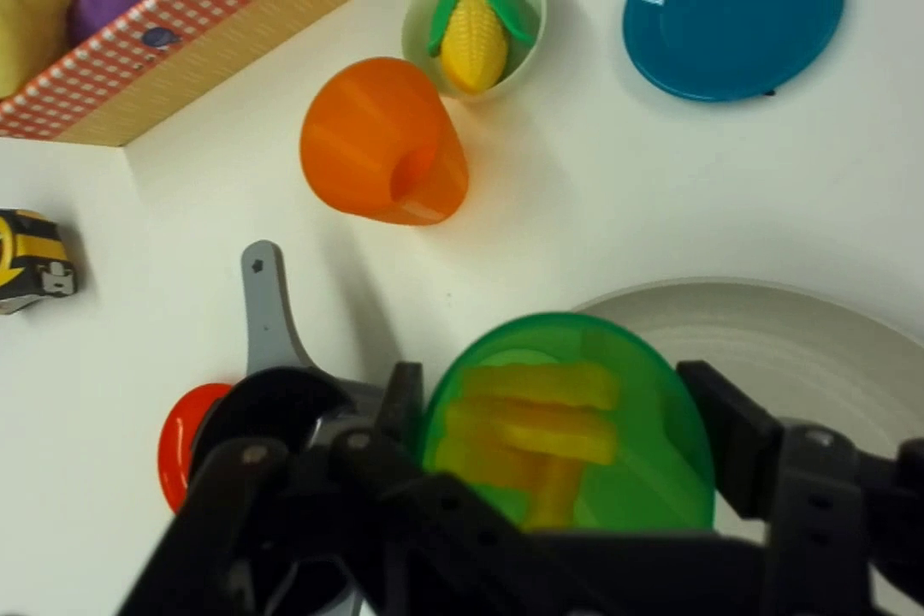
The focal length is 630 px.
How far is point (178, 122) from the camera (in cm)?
45.1
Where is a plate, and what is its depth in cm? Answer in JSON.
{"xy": [717, 50], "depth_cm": 31.4}
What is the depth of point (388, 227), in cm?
37.8
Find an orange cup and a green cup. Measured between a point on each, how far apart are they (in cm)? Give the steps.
Orange cup: pixel (382, 155), depth ~ 33.9 cm
Green cup: pixel (667, 441), depth ~ 15.9 cm
Gap in the image plane ~ 14.4 cm
Depth gap = 33.9 - 15.9 = 18.0 cm
Total distance = sqrt(gap in the image plane**2 + depth gap**2) = sqrt(14.4**2 + 18.0**2) = 23.1 cm
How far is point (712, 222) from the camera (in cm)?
30.9
